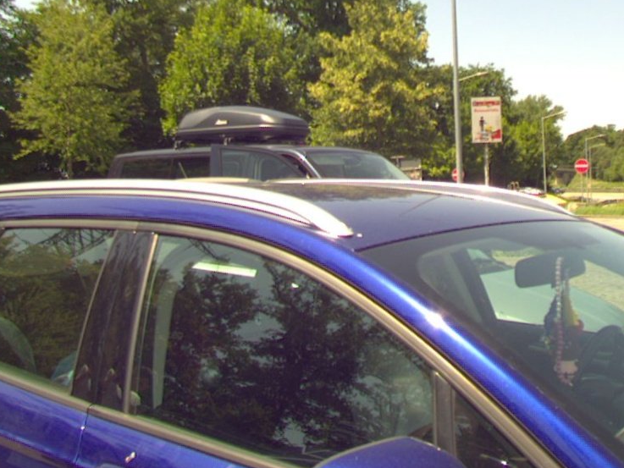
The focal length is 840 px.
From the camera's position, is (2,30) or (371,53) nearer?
(371,53)

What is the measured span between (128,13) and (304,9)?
3064 cm

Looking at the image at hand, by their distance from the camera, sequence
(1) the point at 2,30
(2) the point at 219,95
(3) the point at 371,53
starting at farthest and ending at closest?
(1) the point at 2,30 > (2) the point at 219,95 > (3) the point at 371,53

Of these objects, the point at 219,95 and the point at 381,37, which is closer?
the point at 381,37

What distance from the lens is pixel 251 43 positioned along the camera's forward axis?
35990 mm

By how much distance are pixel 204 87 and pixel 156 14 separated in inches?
704

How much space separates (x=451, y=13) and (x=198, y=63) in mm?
12169

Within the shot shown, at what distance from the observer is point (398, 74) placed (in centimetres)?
2433

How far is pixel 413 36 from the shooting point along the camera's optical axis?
25112 millimetres

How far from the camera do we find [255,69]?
35.5 m

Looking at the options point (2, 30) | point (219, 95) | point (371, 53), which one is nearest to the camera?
point (371, 53)

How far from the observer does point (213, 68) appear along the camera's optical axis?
34481 mm

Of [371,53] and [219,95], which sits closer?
[371,53]

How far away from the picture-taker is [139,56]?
4542 cm

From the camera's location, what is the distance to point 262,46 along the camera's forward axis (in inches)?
1429

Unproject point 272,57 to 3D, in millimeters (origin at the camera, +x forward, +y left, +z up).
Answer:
(35464, 1678, 7316)

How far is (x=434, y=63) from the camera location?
24.1 m

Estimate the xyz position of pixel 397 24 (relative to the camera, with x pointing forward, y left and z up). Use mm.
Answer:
(24441, -2514, 5989)

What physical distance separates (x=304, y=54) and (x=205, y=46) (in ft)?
105

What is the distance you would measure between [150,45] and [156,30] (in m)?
7.33

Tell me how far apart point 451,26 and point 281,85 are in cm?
1022

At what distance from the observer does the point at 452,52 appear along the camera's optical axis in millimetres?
26819

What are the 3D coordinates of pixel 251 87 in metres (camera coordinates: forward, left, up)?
(34.45, 2.48, 5.85)
